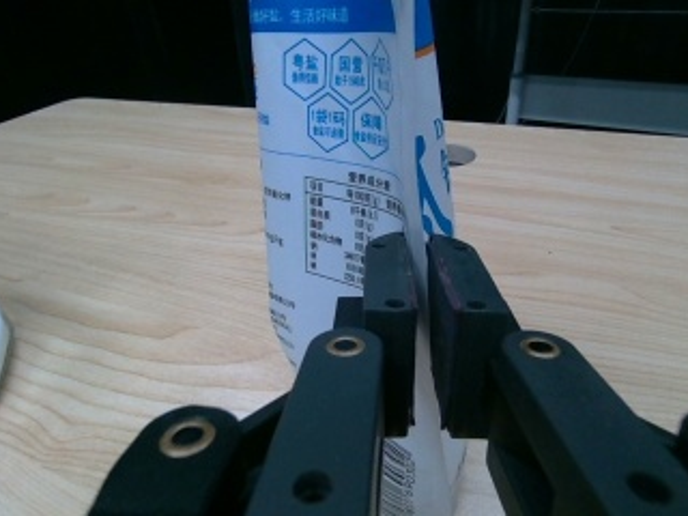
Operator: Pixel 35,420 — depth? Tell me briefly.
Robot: About 0.210 m from the camera.
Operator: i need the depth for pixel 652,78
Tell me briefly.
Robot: Depth: 1.265 m.
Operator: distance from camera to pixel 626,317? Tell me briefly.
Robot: 0.220 m.
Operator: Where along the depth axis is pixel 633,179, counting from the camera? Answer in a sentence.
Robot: It's 0.330 m away.
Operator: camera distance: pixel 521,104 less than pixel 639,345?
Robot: no
